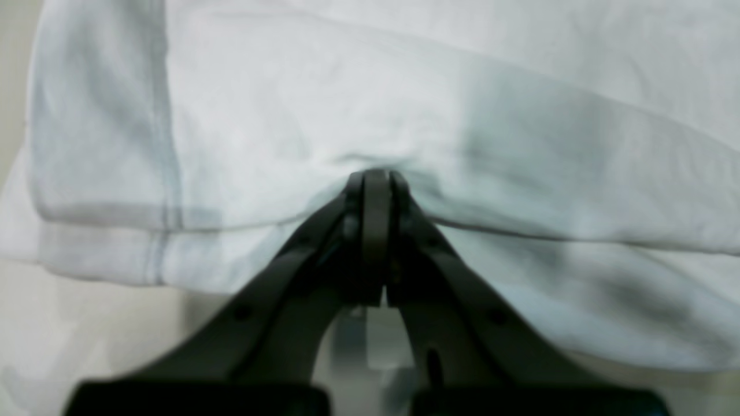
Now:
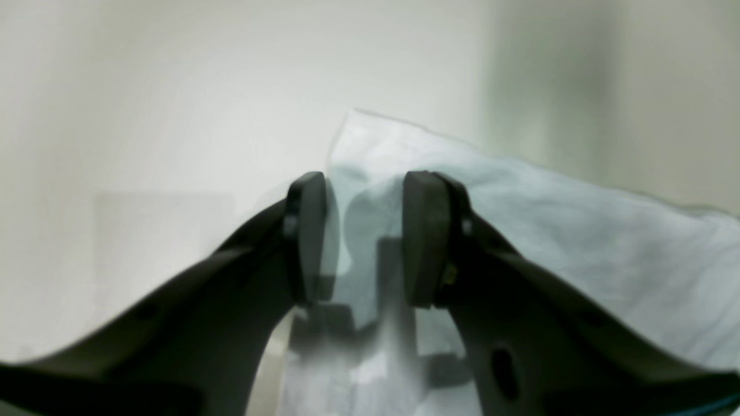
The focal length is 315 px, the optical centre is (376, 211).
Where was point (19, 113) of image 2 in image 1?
out of view
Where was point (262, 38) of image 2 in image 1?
out of view
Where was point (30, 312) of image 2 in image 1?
out of view
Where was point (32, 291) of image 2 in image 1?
out of view
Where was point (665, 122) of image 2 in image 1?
out of view
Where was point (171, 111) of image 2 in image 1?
out of view
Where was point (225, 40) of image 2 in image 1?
out of view
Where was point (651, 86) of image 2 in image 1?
out of view
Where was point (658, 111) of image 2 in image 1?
out of view
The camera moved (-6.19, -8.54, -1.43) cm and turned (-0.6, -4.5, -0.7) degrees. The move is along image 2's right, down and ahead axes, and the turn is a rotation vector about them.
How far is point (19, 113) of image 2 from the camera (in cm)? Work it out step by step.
In image 1: out of view, so can't triangulate
Depth by eye ≈ 11.8 cm
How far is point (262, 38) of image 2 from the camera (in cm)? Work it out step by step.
In image 1: out of view, so can't triangulate
Depth by eye ≈ 12.7 cm
